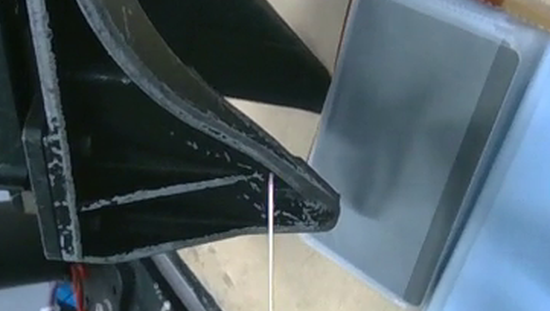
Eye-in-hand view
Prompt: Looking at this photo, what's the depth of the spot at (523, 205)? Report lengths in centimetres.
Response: 17.5 centimetres

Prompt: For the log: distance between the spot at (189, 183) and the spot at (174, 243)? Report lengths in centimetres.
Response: 2.2 centimetres

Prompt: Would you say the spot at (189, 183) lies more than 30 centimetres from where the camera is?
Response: no

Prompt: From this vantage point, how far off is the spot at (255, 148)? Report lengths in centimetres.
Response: 18.0 centimetres

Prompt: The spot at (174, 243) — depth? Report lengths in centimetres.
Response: 19.7 centimetres

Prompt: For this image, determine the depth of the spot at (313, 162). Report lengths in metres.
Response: 0.236 metres

